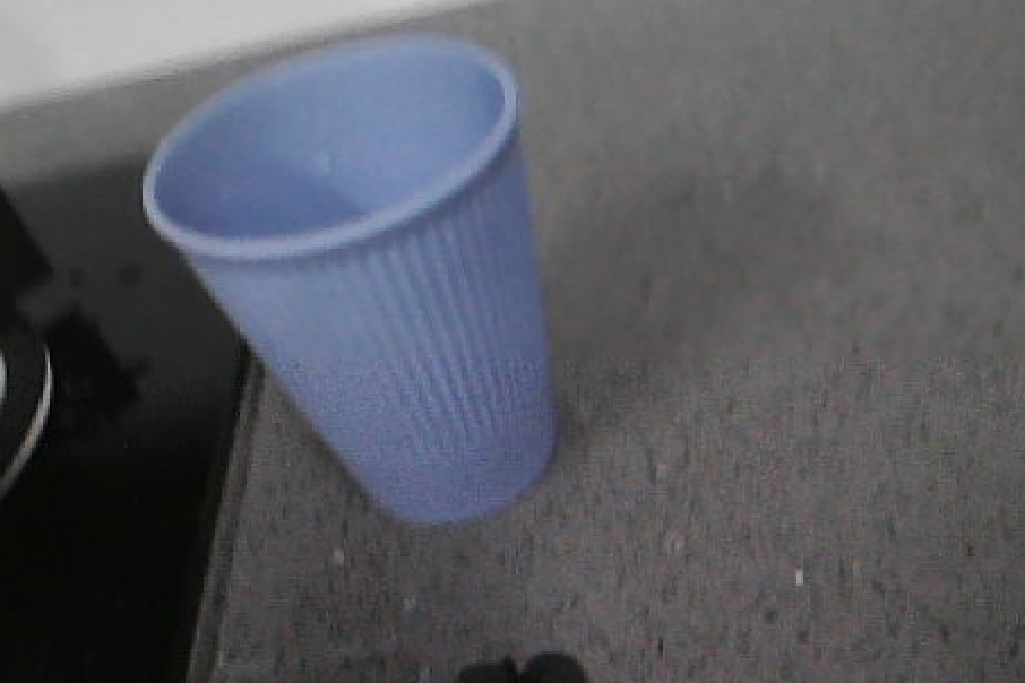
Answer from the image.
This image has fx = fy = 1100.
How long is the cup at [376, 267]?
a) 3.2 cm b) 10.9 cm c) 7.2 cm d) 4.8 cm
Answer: b
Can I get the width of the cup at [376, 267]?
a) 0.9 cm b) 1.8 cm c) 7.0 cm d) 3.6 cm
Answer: c
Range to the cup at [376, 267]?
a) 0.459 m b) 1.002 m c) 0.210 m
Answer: c
